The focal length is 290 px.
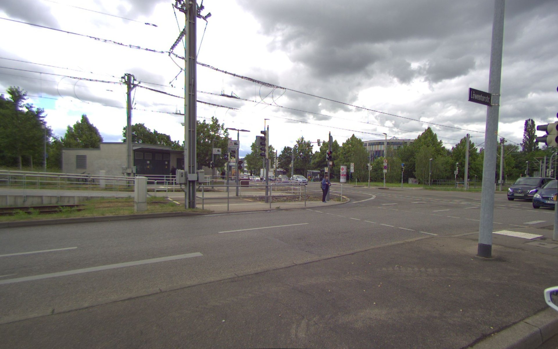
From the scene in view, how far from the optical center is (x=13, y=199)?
41.4ft

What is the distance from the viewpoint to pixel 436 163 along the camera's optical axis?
5435 cm

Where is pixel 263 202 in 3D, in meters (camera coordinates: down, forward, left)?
(1.22, 13.93, 0.85)

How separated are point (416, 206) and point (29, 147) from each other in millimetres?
31537

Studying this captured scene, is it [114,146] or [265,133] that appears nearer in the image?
[265,133]

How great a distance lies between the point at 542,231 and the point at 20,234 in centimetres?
1305

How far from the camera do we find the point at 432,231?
7.88 m

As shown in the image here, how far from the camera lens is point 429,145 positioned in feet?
208

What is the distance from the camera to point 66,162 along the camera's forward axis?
94.1 feet

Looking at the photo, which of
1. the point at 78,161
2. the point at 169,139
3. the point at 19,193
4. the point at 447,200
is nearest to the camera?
the point at 19,193

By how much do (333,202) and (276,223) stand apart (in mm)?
7264

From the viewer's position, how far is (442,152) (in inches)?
2583

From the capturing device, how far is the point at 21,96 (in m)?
25.0

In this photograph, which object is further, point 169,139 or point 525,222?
point 169,139

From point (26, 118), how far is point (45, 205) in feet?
77.9

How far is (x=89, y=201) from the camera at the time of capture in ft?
42.3

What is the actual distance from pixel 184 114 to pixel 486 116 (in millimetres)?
9557

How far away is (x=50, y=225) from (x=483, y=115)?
33.4ft

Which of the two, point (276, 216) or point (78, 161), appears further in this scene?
point (78, 161)

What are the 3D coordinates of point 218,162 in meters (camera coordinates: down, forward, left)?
(-1.58, 32.29, 7.06)

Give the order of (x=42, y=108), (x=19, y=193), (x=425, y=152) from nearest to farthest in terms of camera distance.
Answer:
(x=19, y=193), (x=42, y=108), (x=425, y=152)

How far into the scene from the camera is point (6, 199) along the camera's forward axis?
1250cm

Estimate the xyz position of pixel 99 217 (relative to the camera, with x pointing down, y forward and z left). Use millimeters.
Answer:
(1188, 8639, 5494)
